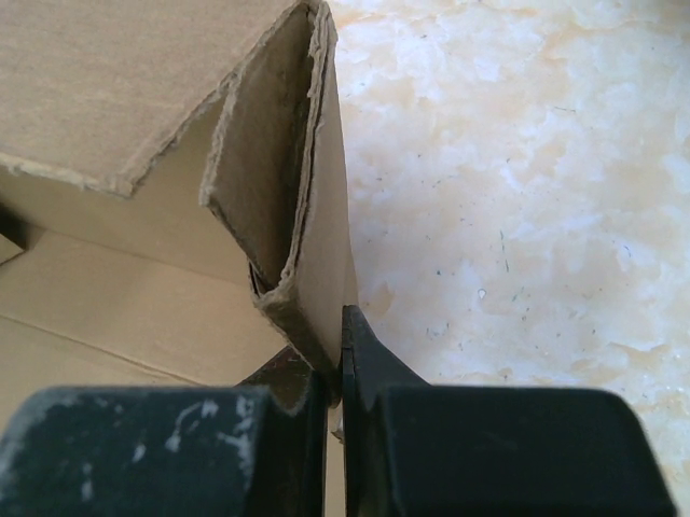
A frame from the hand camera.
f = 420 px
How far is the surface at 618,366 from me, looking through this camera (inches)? 8.5 inches from the camera.
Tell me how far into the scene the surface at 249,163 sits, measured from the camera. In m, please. 0.068 meters, roughly.
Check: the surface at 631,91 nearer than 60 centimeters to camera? Yes
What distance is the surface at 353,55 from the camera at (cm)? Its depth is about 28.9 centimeters.
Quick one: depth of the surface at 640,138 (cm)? Around 24.6 centimeters.
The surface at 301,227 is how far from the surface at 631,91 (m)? Estimated: 0.273 meters.
